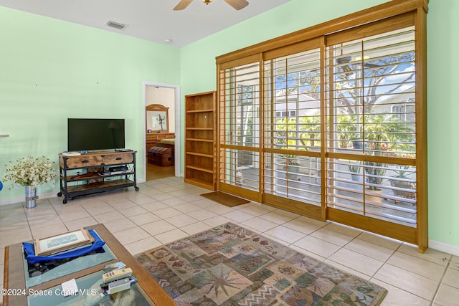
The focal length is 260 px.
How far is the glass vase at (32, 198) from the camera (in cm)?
406.6
